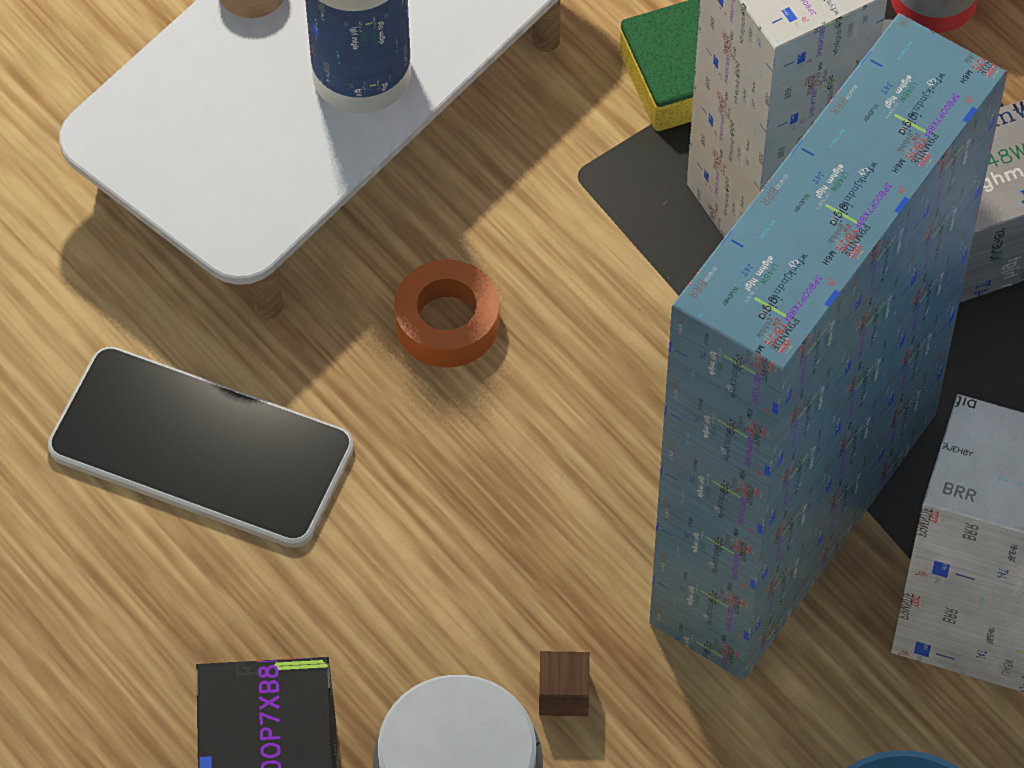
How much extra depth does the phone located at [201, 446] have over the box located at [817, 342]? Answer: about 0.31 m
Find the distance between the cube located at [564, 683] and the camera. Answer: about 1.76 m
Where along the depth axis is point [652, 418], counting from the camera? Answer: about 1.86 m
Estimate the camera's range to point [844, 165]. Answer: about 1.56 m
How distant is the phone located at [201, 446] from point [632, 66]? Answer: about 0.33 m
